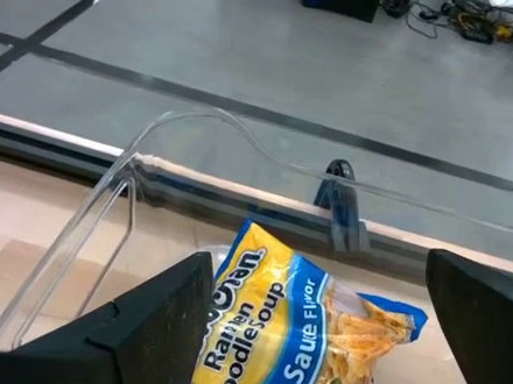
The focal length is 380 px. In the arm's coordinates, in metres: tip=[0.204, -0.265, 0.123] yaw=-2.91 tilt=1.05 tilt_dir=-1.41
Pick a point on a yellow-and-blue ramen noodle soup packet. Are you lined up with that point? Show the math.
Yellow-and-blue ramen noodle soup packet: at (271, 338)
Going straight down, the gripper lands at: (294, 359)
Offset right in the image ≈ -0.011 m
Offset up in the image ≈ 0.009 m
Image right, in the arm's axes = (cos(yaw), sin(yaw)) = (cos(-2.91), sin(-2.91)) = (-0.973, -0.230)
Image up, in the arm's axes = (-sin(yaw), cos(yaw)) = (0.230, -0.973)
Move = offset right * image right + offset up * image up = -0.011 * (-0.973, -0.230) + 0.009 * (0.230, -0.973) = (0.013, -0.006) m
Target = tip + move = (0.204, -0.265) + (0.013, -0.006) = (0.217, -0.271) m
Length of the move = sqrt(0.013^2 + (-0.006)^2) = 0.014 m
Lined up (within 0.02 m)? 0.014 < 0.02, so yes
